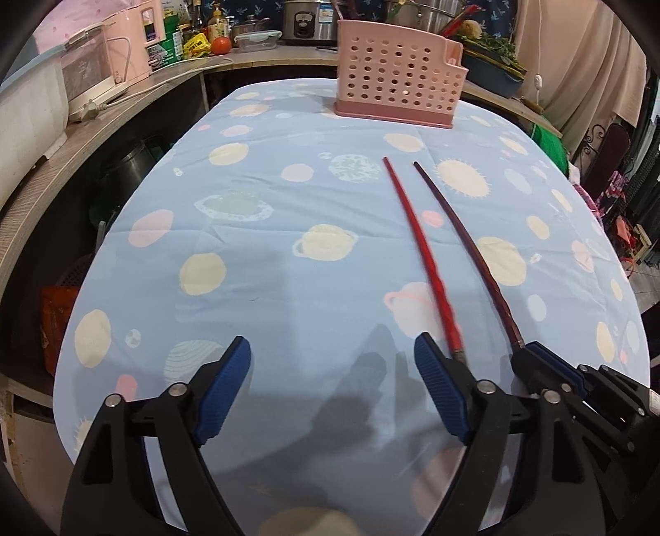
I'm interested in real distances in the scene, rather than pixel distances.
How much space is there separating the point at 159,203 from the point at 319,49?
72.7 cm

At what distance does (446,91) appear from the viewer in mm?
272

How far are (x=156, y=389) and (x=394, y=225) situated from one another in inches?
7.97

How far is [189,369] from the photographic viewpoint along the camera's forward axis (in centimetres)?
12.2

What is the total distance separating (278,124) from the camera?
0.943 ft

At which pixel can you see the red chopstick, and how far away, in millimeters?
(424,250), 175 millimeters

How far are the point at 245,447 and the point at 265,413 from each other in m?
0.023

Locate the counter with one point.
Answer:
(154,81)

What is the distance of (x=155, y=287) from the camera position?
14.9cm

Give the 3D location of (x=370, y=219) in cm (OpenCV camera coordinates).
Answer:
(3.1, -3.7, 19.3)

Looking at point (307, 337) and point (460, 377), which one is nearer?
point (460, 377)

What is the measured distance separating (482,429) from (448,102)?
0.397 m

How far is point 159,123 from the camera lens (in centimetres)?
45.2

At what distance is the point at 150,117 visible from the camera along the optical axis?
0.406 metres

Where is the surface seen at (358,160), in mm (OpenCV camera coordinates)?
(28, -108, 240)

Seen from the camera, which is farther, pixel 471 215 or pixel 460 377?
pixel 471 215

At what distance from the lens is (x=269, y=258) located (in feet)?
0.551

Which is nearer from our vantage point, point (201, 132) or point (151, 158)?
point (201, 132)

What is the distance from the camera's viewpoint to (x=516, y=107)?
0.494m
